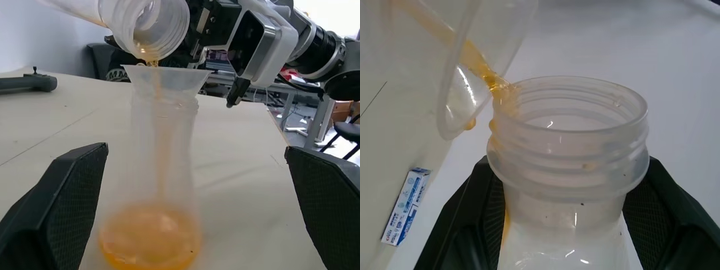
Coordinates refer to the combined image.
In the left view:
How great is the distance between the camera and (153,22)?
15.9 cm

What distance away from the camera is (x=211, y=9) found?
17.9 centimetres

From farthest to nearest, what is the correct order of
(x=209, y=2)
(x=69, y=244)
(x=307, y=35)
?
(x=307, y=35)
(x=209, y=2)
(x=69, y=244)

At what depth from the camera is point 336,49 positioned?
31.2 centimetres

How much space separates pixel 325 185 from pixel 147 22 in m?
0.131

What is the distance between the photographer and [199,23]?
0.185 meters

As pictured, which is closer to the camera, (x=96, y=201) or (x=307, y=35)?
(x=96, y=201)

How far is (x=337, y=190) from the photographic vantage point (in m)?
0.070

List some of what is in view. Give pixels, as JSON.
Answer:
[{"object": "thin orange stream", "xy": [159, 135]}, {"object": "clear funnel", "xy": [164, 75]}]

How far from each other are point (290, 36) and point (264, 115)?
20.11 inches

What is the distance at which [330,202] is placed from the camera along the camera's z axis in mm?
73

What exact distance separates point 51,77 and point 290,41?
643mm

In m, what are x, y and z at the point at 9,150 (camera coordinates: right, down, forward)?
(-0.221, 0.020, 0.336)

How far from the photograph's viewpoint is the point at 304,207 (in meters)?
0.088

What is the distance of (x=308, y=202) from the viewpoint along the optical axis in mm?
84

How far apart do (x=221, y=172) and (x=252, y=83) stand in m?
0.178

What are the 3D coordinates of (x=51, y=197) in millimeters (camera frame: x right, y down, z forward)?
(-30, 15, 60)

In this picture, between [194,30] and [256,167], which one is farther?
[256,167]
